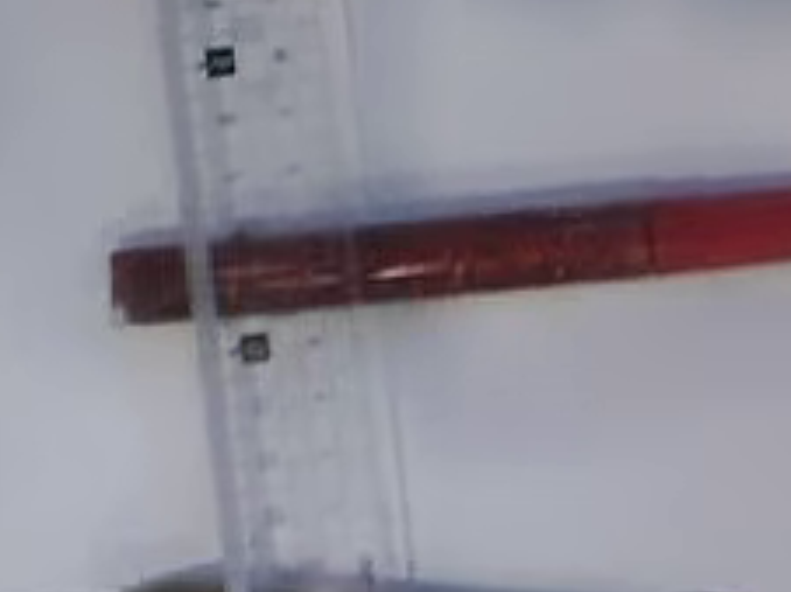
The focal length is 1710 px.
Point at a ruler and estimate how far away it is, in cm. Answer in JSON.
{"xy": [253, 1], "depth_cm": 30.7}
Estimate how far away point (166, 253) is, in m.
0.31
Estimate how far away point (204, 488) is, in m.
0.32
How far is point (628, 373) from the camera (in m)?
0.31
